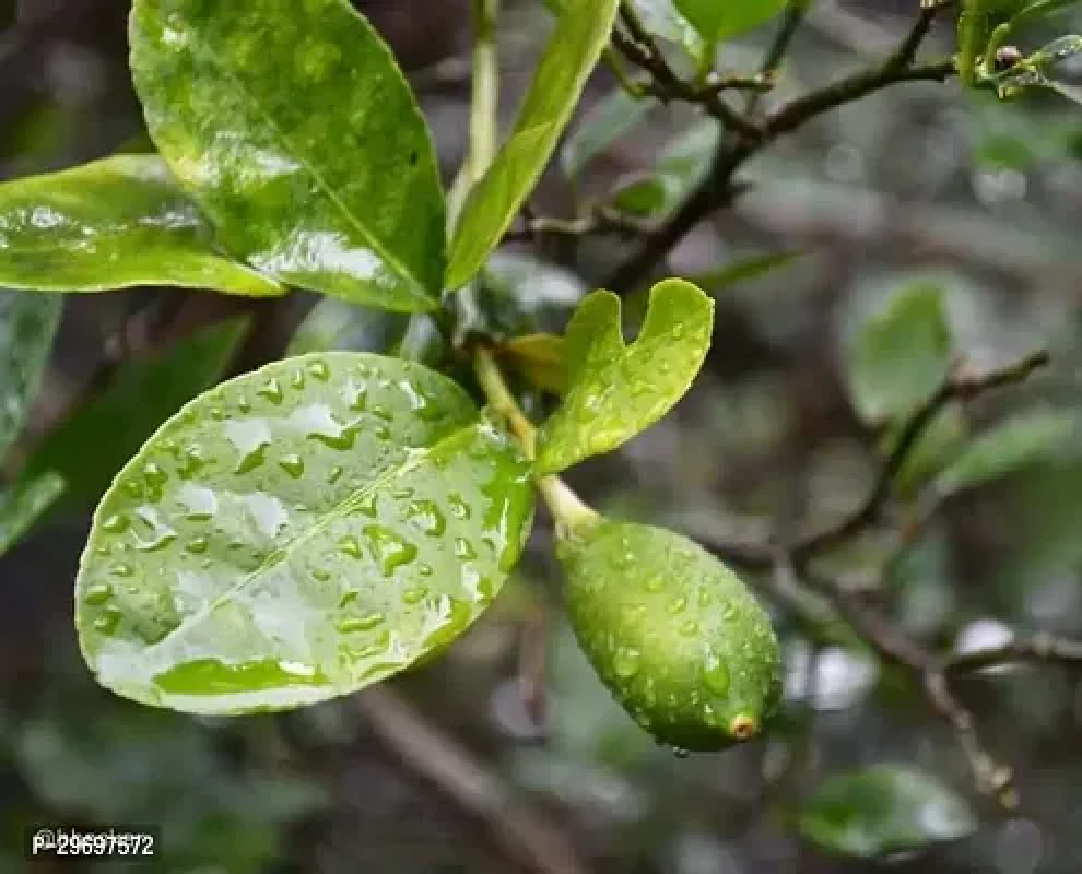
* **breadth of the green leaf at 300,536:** 40 mm
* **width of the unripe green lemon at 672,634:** 21 mm
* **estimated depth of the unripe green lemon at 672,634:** 298 mm
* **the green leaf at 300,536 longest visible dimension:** 57 mm
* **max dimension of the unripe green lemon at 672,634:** 33 mm
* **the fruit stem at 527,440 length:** 28 mm
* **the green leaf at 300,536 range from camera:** 293 mm
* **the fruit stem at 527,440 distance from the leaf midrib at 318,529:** 42 mm
